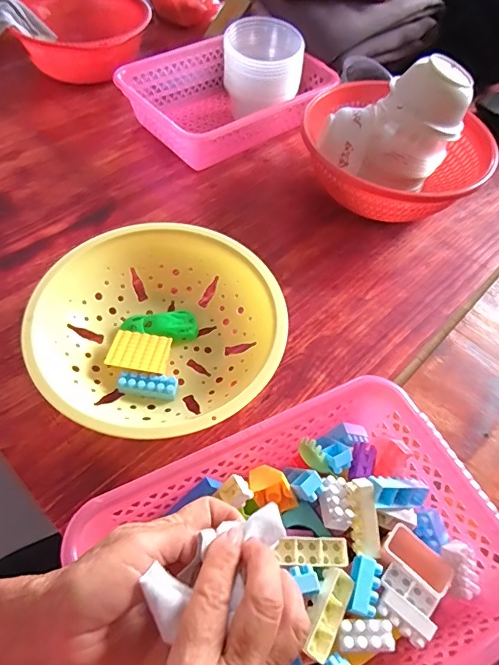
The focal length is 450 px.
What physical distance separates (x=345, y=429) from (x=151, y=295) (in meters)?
0.278

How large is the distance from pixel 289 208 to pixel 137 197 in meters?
0.218

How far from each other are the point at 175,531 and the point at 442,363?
1.238 ft

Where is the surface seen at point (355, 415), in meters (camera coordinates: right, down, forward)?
(0.101, 0.079, 0.431)

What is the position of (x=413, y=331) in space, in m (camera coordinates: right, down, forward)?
(0.197, -0.002, 0.543)

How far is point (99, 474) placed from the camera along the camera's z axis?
43.0 cm

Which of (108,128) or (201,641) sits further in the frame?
(108,128)

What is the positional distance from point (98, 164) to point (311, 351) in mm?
434

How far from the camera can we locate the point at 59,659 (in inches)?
9.21

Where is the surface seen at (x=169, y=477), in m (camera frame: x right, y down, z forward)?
(-0.063, 0.113, 0.353)

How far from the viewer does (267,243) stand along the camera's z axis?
60.9 centimetres

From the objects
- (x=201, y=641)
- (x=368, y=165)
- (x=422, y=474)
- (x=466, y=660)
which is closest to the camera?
(x=201, y=641)

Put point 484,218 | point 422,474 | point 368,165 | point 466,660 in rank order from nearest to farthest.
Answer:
point 466,660, point 422,474, point 368,165, point 484,218

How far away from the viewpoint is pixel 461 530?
0.372 m

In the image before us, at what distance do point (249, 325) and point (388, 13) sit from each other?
633 millimetres

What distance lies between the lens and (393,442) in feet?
1.322

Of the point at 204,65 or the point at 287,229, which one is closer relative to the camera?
the point at 287,229

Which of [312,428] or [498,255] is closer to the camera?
[312,428]

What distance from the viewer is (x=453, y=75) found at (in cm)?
54.1

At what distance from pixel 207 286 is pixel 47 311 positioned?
17.9 cm

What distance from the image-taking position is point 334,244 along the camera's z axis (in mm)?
616

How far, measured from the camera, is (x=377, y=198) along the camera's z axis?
0.571m

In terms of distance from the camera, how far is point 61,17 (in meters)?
0.911
